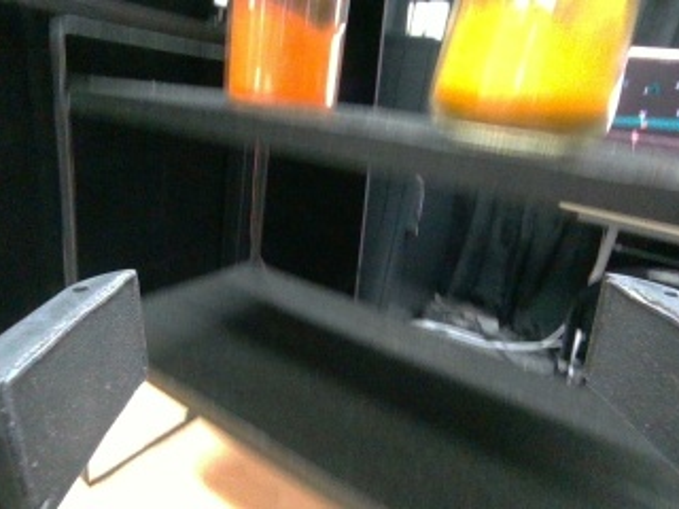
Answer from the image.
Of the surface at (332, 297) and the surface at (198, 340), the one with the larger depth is the surface at (332, 297).
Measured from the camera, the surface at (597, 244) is 166 centimetres away.
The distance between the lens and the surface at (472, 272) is 202 centimetres.
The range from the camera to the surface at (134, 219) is 119 centimetres.
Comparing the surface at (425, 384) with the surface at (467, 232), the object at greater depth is the surface at (467, 232).
